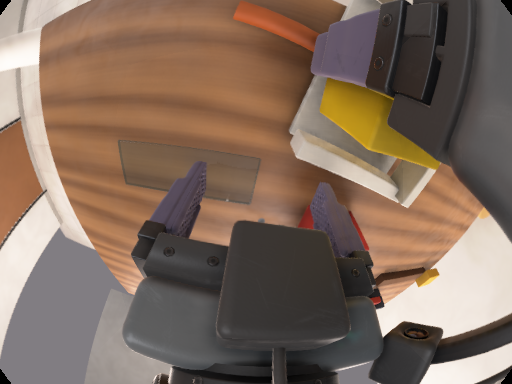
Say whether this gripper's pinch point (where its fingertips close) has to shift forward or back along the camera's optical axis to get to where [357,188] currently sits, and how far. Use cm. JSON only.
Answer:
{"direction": "forward", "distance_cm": 4.6}

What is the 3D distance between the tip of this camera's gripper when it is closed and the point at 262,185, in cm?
4.3

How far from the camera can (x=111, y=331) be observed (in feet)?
6.500

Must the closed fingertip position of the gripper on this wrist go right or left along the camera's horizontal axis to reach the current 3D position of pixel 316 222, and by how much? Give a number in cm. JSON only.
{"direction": "right", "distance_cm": 4.4}

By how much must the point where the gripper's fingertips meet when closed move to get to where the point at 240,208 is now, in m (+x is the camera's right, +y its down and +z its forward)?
(-0.023, 0.025, 0.063)

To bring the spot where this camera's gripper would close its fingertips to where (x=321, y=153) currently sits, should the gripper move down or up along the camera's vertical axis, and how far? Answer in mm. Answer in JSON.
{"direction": "up", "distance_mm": 22}

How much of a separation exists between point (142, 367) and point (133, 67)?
12.629 feet

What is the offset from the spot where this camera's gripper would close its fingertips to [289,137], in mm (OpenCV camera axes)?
(26, -46, 11)

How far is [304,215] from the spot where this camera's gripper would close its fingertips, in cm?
9.1

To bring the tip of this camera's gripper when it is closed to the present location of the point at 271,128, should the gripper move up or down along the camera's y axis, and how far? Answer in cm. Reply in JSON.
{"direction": "up", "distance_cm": 5.2}

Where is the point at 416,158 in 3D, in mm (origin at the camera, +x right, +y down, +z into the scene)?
(83, -17, 71)

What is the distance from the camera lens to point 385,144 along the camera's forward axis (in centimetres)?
6.7

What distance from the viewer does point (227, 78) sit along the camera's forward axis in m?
0.136

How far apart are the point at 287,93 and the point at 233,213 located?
14.8cm

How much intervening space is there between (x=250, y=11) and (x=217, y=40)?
1.82 inches

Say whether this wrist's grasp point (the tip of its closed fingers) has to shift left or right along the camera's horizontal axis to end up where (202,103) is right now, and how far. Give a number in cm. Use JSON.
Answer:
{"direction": "left", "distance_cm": 5.2}

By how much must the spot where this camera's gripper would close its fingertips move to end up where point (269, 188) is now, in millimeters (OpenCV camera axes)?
(10, 2, 46)

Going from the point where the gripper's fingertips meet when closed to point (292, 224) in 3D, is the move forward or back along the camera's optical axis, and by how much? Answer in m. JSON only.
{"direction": "forward", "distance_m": 0.080}

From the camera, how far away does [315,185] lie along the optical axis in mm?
202

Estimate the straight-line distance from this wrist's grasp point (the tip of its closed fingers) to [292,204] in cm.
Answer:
7.4
